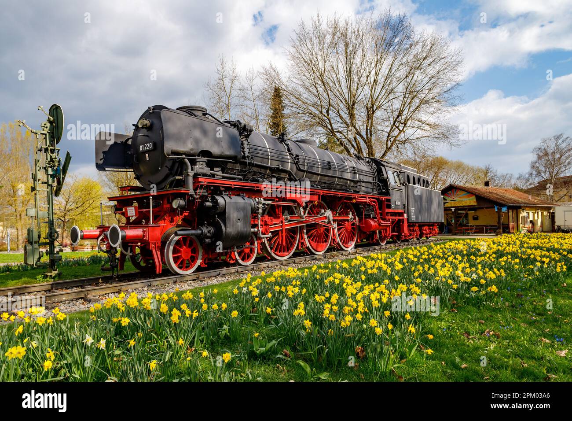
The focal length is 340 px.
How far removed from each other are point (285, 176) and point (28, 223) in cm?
2956

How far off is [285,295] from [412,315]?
1746 mm

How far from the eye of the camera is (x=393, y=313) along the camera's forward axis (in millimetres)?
4062

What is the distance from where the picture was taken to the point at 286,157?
1073 cm

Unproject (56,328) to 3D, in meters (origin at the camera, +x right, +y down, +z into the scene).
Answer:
(-2.30, 1.19, 3.45)

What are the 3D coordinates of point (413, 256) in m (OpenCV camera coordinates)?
(2.95, 1.06, 7.96)

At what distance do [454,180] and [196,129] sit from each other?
57239 millimetres

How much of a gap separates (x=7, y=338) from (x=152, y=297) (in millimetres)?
2330

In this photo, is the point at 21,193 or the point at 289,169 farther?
the point at 21,193

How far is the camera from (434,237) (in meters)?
23.7

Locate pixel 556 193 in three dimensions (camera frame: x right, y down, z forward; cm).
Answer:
(3922, -252, 4981)

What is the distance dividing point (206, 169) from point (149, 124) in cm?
168

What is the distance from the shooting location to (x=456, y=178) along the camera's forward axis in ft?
187

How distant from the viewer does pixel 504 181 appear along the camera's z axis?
224 ft

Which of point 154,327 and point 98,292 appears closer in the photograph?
point 154,327

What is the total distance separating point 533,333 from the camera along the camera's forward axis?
4.18 m

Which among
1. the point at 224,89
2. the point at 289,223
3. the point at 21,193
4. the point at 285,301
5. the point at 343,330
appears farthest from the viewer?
the point at 21,193

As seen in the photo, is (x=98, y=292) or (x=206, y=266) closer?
(x=98, y=292)

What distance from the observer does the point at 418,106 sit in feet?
84.2

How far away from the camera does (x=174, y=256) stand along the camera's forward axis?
26.7ft

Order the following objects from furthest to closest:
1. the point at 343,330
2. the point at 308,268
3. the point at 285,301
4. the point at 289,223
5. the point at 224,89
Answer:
the point at 224,89 > the point at 289,223 > the point at 308,268 > the point at 285,301 > the point at 343,330

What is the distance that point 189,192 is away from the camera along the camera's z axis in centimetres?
761
